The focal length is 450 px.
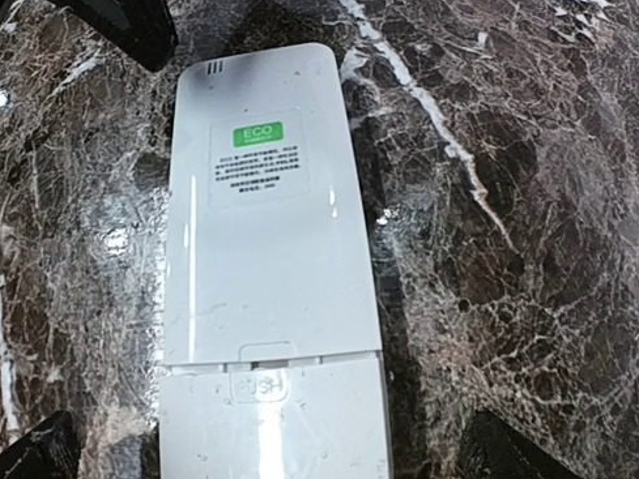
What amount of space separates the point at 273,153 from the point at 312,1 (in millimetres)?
94

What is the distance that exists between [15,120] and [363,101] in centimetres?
15.6

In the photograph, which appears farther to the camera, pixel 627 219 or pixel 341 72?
pixel 341 72

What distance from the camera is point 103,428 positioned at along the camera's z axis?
114 millimetres

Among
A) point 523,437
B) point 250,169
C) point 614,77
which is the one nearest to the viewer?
point 523,437

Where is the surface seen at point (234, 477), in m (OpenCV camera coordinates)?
(-0.018, 0.054, 0.091)

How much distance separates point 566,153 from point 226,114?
0.114 m

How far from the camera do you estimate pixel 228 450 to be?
0.093m

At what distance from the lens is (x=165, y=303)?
11.0cm

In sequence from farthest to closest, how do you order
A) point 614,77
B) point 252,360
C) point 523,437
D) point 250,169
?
point 614,77, point 250,169, point 252,360, point 523,437

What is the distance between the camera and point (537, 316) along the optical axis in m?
0.117

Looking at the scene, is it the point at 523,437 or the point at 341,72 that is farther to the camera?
the point at 341,72

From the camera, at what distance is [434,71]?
154mm

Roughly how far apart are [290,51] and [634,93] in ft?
0.452

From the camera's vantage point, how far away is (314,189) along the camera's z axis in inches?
4.68

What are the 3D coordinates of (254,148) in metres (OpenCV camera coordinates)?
(-0.019, -0.026, 0.125)

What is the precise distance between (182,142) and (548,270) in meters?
0.117

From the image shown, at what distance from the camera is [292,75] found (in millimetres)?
135

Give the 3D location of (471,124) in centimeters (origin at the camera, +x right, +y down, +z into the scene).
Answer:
(5.2, -3.8, 14.3)

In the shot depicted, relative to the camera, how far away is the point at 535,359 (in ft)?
0.370

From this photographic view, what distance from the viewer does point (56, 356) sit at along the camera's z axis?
0.403ft

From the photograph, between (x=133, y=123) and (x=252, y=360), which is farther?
(x=133, y=123)

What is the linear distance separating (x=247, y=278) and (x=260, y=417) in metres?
0.035
